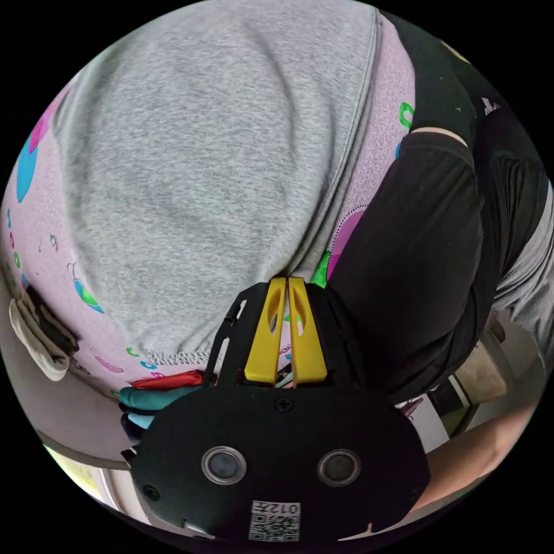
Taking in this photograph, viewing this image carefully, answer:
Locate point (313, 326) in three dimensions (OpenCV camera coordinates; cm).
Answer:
(1.8, 2.4, 8.4)

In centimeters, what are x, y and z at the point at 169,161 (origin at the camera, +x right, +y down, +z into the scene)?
(-9.0, -9.9, 9.2)

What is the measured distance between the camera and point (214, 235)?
0.136m

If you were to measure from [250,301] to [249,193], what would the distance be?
0.290 ft

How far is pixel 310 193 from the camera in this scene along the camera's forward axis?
4.97 inches

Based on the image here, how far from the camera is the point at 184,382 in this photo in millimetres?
339

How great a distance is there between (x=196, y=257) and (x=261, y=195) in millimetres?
83

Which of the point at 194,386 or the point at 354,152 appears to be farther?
the point at 194,386

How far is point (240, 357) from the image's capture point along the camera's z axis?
2.68 inches

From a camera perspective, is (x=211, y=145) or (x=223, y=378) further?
(x=211, y=145)

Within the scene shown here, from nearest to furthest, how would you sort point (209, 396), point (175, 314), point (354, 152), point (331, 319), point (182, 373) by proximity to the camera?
point (209, 396)
point (331, 319)
point (354, 152)
point (175, 314)
point (182, 373)

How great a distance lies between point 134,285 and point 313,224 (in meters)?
0.205

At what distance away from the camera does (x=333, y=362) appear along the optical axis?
66 millimetres

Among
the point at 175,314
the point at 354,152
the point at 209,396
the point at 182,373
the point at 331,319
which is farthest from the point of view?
the point at 182,373

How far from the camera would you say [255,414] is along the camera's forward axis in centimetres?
4.3

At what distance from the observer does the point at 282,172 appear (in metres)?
0.117

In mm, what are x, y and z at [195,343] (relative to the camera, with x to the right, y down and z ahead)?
(-128, 93, 217)

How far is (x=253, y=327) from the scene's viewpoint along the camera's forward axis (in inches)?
3.26

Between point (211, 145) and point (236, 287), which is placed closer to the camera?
point (211, 145)

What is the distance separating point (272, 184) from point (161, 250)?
120 millimetres

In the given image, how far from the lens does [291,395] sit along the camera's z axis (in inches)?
1.95

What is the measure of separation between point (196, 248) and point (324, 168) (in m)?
0.138

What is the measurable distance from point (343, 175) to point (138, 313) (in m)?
0.284
